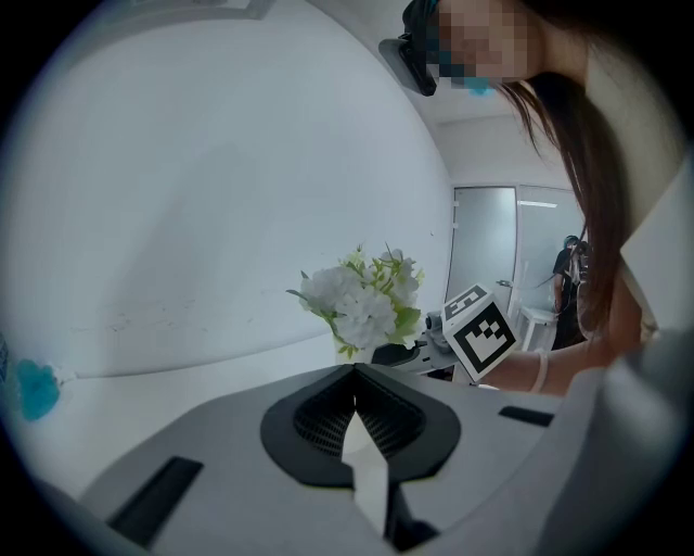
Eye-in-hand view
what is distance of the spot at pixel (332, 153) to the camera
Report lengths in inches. 20.5 in.
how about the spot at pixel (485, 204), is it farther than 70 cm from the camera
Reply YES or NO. YES.
